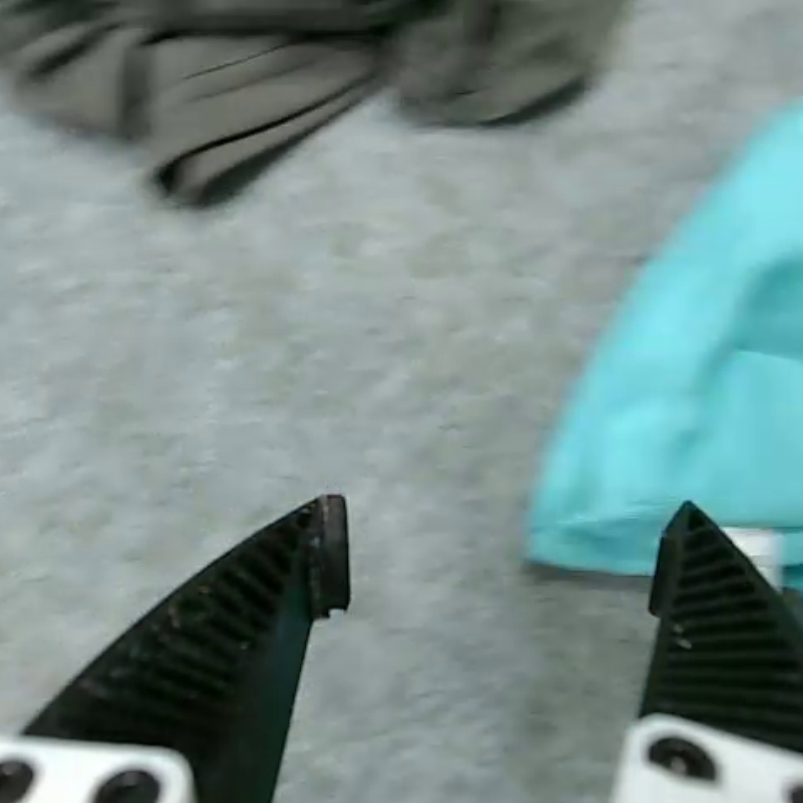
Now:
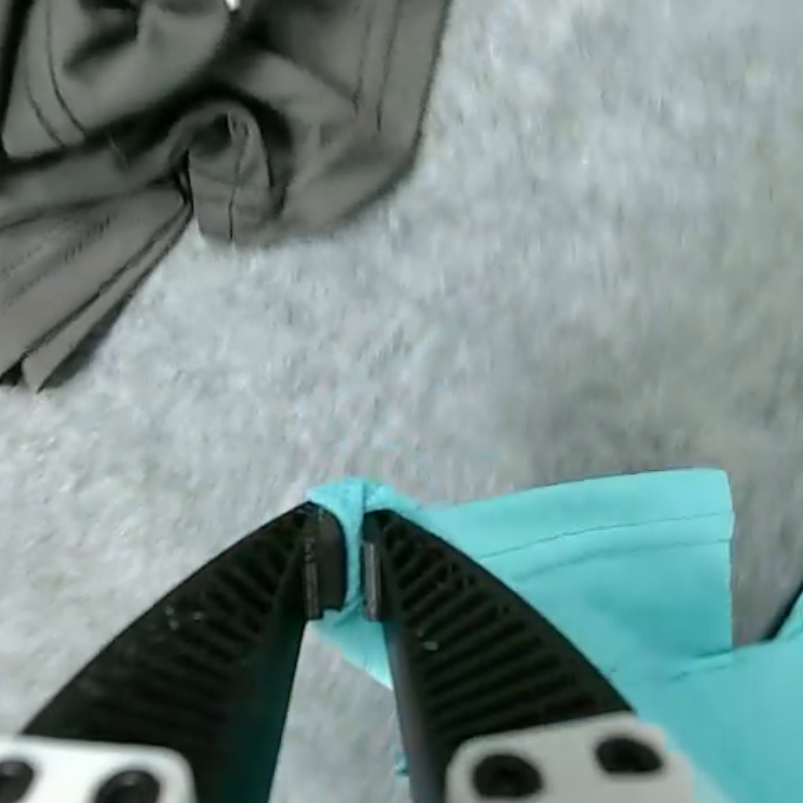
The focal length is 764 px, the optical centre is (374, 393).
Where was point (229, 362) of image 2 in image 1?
[370, 227]
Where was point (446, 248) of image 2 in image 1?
[612, 171]
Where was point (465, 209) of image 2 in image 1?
[637, 140]
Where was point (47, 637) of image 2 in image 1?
[93, 469]
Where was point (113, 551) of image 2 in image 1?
[196, 390]
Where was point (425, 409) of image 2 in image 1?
[558, 320]
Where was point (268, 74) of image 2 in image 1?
out of view
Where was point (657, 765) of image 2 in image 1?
on the gripper
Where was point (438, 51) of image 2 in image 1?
out of view
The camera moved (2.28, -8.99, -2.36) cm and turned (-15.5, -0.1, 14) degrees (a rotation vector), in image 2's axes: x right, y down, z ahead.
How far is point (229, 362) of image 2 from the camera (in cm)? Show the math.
Match in image 1: (370, 227)
Lens distortion: small
Corrected for the turn = (370, 227) rotated by (15.5, 0.1, -14) degrees = (300, 0)
Disparity in y = 0 - 362 = -362 px
Pixels from centre = 0 - 393 = -393 px
Depth = (focal length × move down - pixels from centre × move ahead) / disparity = (764 × (-8.99) - (-393) × (-2.36)) / (-362) = (-6868.36 - 927.48) / (-362) = -7795.84 / (-362) = 21.5 cm
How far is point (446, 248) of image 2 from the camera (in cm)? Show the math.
Match in image 1: (612, 171)
Lens distortion: small
Corrected for the turn = (612, 171) rotated by (15.5, 0.1, -14) degrees = (550, -139)
Disparity in y = -139 - 248 = -387 px
Pixels from centre = -139 - 393 = -532 px
Depth = (focal length × move down - pixels from centre × move ahead) / disparity = (764 × (-8.99) - (-532) × (-2.36)) / (-387) = (-6868.36 - 1255.52) / (-387) = -8123.88 / (-387) = 21.0 cm
